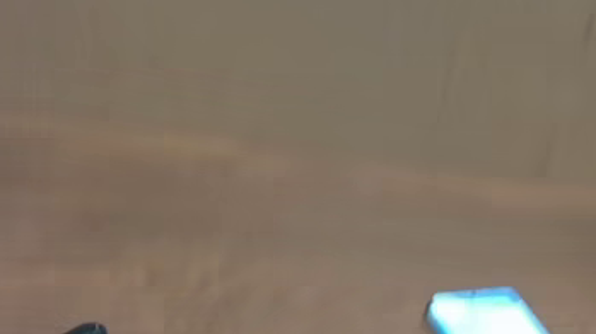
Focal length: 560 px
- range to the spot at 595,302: 42.7 centimeters
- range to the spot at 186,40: 60.1 centimeters
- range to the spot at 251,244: 45.9 centimeters
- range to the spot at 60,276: 40.4 centimeters
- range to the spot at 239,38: 59.8 centimeters
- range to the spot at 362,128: 63.5 centimeters
